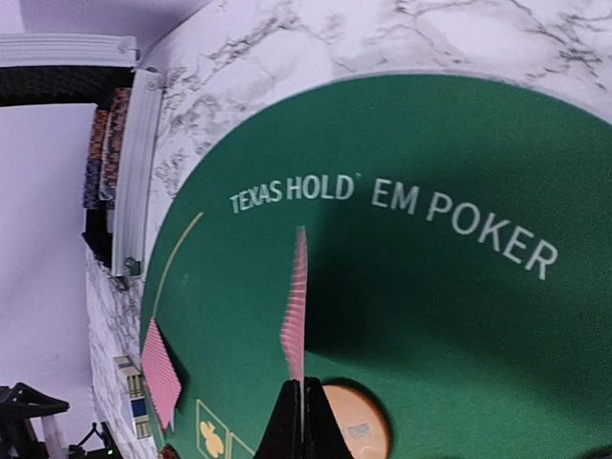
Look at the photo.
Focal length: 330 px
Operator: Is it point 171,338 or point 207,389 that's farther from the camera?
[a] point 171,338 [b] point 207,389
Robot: [a] point 171,338
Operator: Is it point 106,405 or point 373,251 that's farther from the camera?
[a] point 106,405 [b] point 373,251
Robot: [a] point 106,405
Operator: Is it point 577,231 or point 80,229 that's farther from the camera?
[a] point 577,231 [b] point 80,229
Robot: [b] point 80,229
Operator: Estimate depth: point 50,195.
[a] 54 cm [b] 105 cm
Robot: [a] 54 cm
